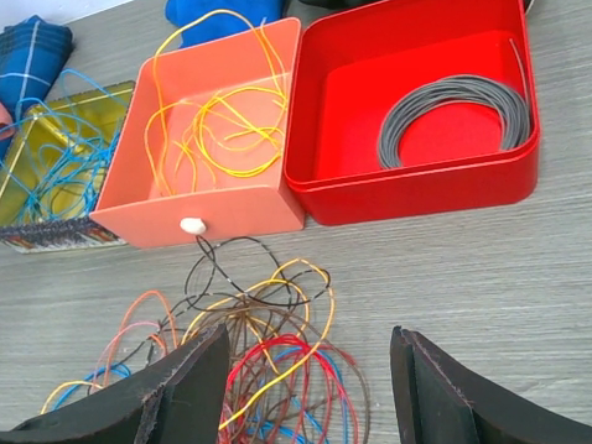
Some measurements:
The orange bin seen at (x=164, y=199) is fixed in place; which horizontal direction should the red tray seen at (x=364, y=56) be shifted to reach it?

Left.

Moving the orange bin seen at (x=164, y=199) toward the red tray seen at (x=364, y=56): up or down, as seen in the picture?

Up.

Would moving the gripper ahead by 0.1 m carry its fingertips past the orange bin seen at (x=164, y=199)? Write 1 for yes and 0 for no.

0

